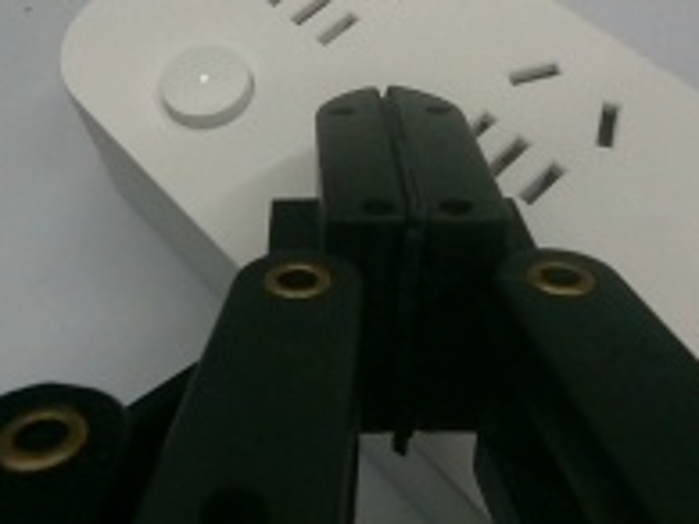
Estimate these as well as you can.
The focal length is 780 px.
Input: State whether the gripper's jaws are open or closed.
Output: closed
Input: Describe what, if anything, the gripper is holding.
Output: The gripper isn't visibly holding anything.
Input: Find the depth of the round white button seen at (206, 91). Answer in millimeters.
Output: Roughly 117 mm
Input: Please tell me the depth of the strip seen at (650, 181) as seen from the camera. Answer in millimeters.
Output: Roughly 108 mm
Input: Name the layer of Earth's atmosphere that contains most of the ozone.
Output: the stratosphere
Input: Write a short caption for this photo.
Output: A black robotic gripper hovers over a white power strip with a round button and slotted outlets.
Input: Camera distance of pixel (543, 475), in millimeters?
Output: Roughly 73 mm
